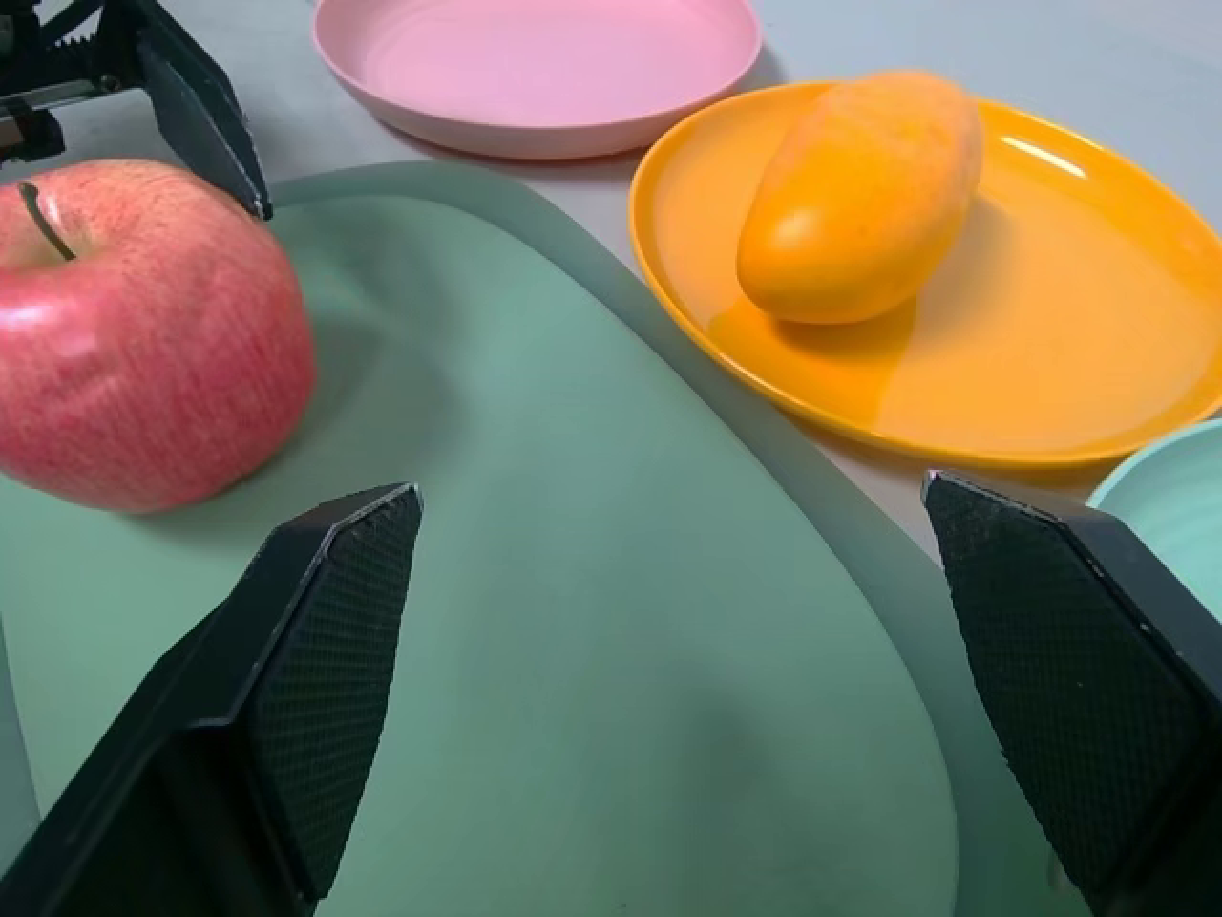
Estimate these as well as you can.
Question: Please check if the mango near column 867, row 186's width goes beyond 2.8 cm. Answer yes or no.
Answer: yes

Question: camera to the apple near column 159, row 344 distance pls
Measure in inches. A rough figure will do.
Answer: ~6 in

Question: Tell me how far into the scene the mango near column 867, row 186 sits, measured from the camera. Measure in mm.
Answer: ~196 mm

